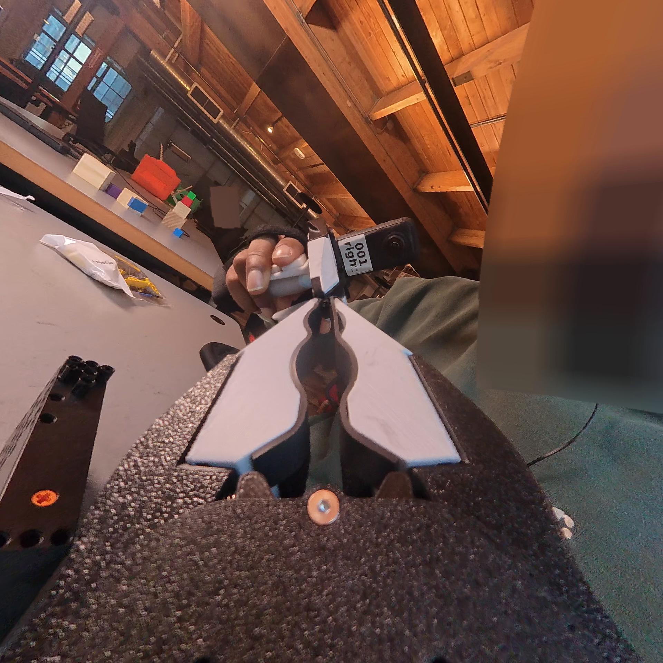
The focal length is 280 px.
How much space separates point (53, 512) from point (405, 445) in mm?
131

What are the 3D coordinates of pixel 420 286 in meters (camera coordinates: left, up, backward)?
(-0.132, 0.067, -0.412)

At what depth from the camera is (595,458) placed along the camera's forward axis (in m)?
0.193

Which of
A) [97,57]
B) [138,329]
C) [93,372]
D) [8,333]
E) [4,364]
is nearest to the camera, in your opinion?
[93,372]

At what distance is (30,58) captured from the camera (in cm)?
349.5

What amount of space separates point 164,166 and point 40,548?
3299 millimetres

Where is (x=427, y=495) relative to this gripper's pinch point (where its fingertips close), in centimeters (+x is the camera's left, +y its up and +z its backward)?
(-2.0, -4.9, 9.4)

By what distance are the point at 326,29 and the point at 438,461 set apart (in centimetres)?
468.5

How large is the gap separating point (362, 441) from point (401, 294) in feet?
1.231

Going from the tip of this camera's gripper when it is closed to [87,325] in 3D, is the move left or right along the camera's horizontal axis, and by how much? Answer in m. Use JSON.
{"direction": "left", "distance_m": 0.266}

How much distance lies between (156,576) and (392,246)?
0.922ft

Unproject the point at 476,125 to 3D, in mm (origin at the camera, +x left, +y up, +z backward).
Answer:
(-1534, 2180, -2939)

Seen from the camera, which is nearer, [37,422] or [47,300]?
[37,422]

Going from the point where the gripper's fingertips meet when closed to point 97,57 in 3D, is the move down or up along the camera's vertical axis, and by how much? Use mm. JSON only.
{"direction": "up", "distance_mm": 4120}

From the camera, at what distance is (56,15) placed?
353.3 centimetres

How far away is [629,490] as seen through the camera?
0.569 ft

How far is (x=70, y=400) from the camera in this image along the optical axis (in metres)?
0.145

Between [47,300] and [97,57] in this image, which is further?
[97,57]

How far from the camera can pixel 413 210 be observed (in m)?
4.608

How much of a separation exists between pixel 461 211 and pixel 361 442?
17.715 ft

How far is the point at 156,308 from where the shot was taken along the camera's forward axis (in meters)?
0.458

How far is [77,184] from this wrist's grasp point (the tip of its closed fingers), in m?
0.684

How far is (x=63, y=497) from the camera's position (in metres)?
0.108

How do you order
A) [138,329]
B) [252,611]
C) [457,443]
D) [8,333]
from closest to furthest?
[252,611]
[457,443]
[8,333]
[138,329]

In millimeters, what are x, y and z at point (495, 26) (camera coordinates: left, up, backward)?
(-1338, 2483, -2267)

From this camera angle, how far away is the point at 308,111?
11.894ft
